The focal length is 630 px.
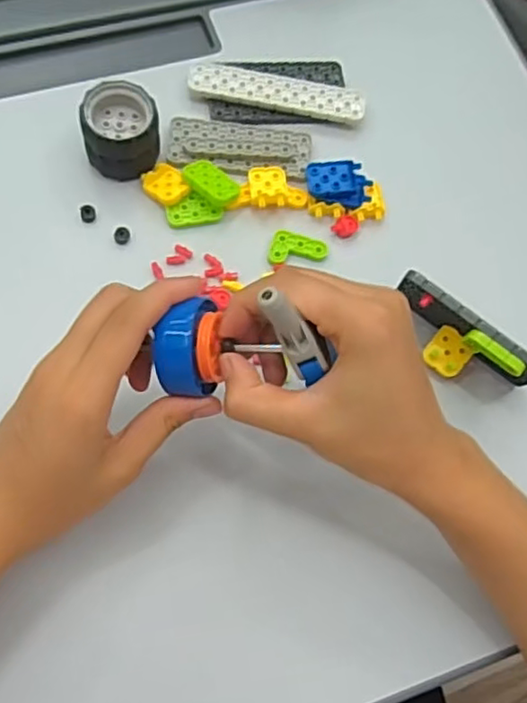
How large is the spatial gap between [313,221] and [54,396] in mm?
241

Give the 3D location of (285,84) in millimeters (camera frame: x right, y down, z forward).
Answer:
(14, -187, 472)

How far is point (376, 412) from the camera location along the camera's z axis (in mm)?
277

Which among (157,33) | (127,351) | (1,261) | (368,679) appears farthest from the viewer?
(157,33)

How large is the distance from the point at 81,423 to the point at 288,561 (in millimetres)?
169

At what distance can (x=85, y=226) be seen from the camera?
41.9 centimetres

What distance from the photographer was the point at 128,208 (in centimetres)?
42.7

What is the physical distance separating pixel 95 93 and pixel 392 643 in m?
0.389

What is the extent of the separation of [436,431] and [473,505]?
42 millimetres

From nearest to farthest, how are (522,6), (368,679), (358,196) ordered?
1. (368,679)
2. (358,196)
3. (522,6)

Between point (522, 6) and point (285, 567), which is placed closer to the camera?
point (285, 567)

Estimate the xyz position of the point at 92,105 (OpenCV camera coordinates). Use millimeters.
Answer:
(-110, -155, 413)

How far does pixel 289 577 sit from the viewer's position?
369 millimetres

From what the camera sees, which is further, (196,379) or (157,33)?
(157,33)

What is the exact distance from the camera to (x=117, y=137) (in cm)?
42.1

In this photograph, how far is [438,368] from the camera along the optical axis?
1.333 feet

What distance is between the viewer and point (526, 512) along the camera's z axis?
0.315 meters

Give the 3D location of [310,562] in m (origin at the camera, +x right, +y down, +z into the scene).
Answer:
(0.028, 0.130, 0.372)

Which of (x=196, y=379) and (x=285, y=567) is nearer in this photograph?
(x=196, y=379)

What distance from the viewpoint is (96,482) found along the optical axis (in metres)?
0.288

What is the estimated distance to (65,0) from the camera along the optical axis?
1.652ft

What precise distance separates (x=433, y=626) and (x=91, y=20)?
0.492 metres

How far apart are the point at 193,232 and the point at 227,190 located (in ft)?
0.115
